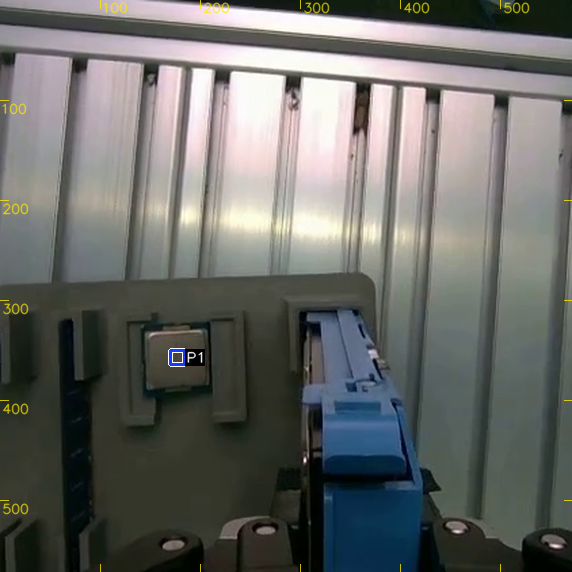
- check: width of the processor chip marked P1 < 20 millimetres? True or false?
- false
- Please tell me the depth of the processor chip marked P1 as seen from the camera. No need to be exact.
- Maybe 280 millimetres.
